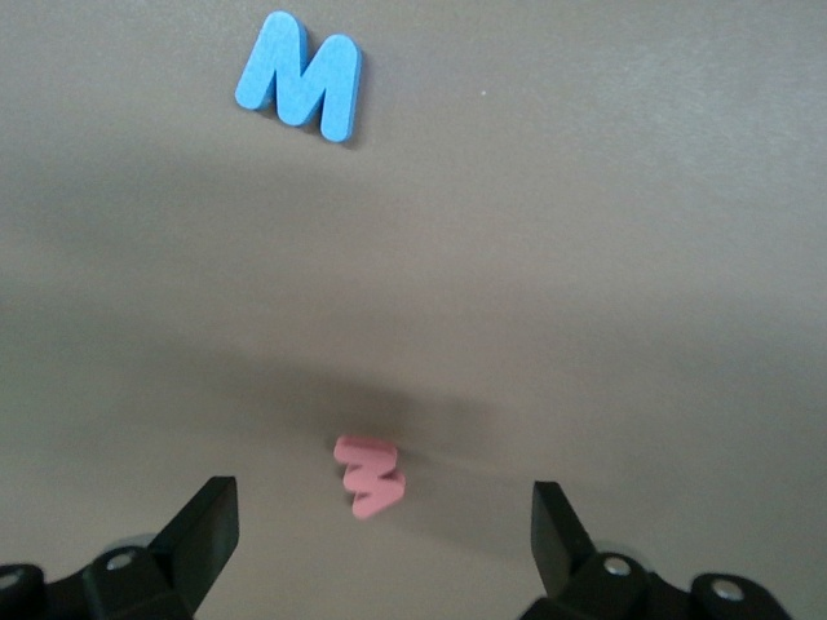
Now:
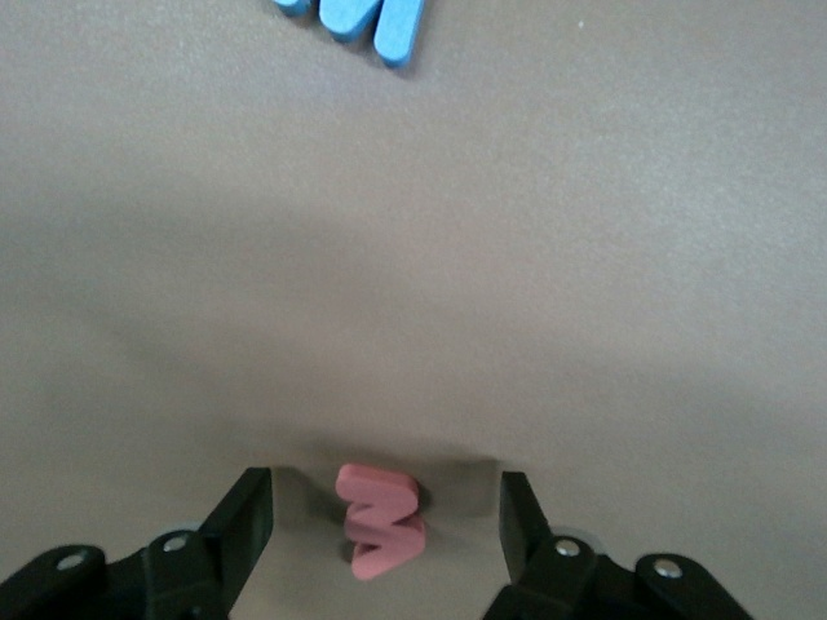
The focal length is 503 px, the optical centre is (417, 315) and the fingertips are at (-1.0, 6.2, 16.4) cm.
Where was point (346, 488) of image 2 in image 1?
[341, 455]
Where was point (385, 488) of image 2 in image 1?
[370, 453]
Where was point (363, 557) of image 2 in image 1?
[357, 502]
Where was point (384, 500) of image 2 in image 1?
[370, 462]
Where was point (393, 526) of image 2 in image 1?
[381, 479]
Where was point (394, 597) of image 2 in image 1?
[387, 528]
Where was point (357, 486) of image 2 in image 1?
[349, 453]
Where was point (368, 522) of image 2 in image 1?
[360, 477]
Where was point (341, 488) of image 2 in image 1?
[337, 455]
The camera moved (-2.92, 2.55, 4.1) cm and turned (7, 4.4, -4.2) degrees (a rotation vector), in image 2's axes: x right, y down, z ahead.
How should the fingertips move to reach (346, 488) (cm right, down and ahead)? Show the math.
Same point in image 1: (341, 455)
Lens distortion: small
With the camera's turn undone = (341, 455) rotated by (-7, -4.4, 4.2) degrees = (284, 519)
Shift in x = 284 - 346 = -62 px
Pixels from centre = 284 - 417 = -133 px
Depth = (focal length × move right - pixels from centre × move ahead) / shift = (503 × (-2.92) - (-133) × 4.1) / (-62) = (-1468.76 - (-545.3)) / (-62) = -923.46 / (-62) = 14.9 cm
Right of the camera = (x - centre x) × depth / focal length = (346 - 417) × 14.9 / 503 = -2.1 cm
Down from the camera = (y - centre y) × depth / focal length = (488 - 315) × 14.9 / 503 = 5.1 cm
From the fingertips = (right, down, depth) - fingertips = (-2.1, 5.1, 14.9) - (-1.0, 6.2, 16.4) = (-1.1, -1.1, -1.5) cm
Between the fingers? maybe
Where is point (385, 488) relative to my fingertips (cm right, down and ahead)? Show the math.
Same point in image 1: (370, 453)
Lens distortion: small
With the camera's turn undone = (370, 453) rotated by (-7, -4.4, 4.2) degrees = (315, 518)
Shift in x = 315 - 385 = -70 px
Pixels from centre = 315 - 417 = -102 px
Depth = (focal length × move right - pixels from centre × move ahead) / shift = (503 × (-2.92) - (-102) × 4.1) / (-70) = (-1468.76 - (-418.2)) / (-70) = -1050.56 / (-70) = 15.0 cm
Right of the camera = (x - centre x) × depth / focal length = (385 - 417) × 15.0 / 503 = -1.0 cm
Down from the camera = (y - centre y) × depth / focal length = (488 - 315) × 15.0 / 503 = 5.2 cm
From the fingertips = (right, down, depth) - fingertips = (-1.0, 5.2, 15.0) - (-1.0, 6.2, 16.4) = (0.0, -1.0, -1.4) cm
Between the fingers? maybe
